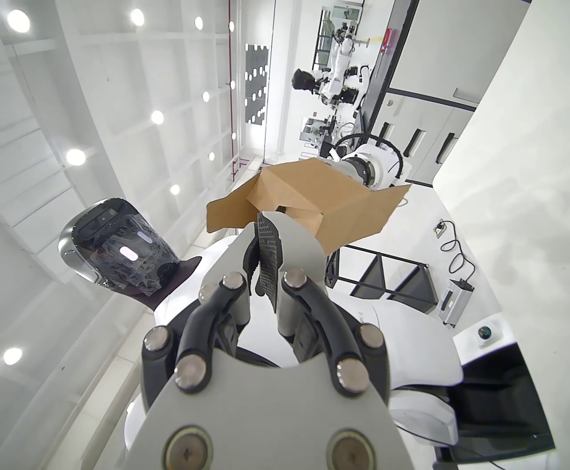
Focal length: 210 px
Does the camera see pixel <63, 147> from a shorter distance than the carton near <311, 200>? no
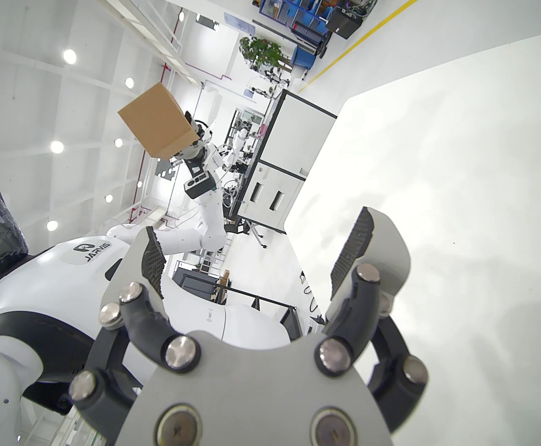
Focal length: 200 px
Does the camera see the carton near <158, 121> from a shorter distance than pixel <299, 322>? yes
